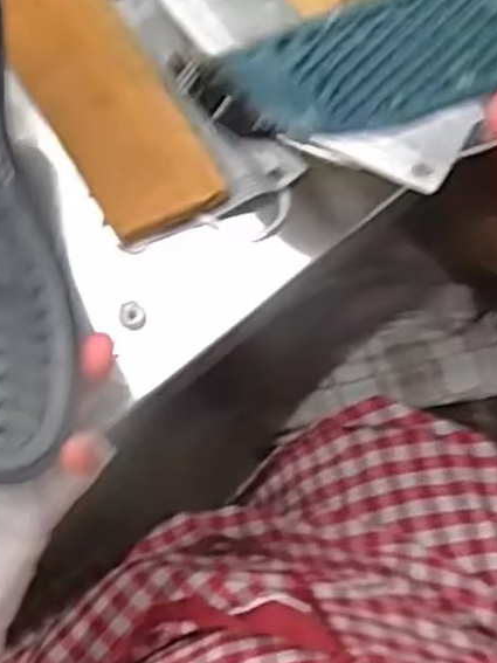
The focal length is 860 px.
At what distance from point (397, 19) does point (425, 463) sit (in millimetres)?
300

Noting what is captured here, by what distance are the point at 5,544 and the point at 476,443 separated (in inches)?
11.21

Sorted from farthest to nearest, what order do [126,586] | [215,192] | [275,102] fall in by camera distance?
1. [126,586]
2. [215,192]
3. [275,102]

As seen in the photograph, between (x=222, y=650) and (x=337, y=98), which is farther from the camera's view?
(x=222, y=650)

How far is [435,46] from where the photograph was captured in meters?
0.239

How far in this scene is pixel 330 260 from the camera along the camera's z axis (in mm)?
412

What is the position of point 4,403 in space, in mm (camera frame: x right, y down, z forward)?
(-85, 25, 289)

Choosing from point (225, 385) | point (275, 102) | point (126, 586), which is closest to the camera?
point (275, 102)

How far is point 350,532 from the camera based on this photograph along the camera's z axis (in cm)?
47.8

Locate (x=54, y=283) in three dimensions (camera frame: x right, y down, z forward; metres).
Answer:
(-0.069, -0.017, 0.299)

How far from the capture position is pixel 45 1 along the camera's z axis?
403 mm

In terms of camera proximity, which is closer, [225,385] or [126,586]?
[126,586]

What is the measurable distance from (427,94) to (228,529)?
32.3cm

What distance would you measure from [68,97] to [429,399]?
0.265 metres

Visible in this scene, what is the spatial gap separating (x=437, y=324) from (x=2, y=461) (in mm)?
318

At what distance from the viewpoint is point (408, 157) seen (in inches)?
13.53

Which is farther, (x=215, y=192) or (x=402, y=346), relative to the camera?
(x=402, y=346)

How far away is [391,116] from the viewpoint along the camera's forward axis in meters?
0.238

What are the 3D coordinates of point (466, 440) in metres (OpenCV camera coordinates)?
(0.120, 0.061, 0.487)

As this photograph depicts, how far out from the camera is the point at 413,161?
34.3 centimetres

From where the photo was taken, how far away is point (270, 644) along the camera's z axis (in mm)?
392

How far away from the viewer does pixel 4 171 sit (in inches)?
11.77

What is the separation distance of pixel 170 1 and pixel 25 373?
0.165 meters
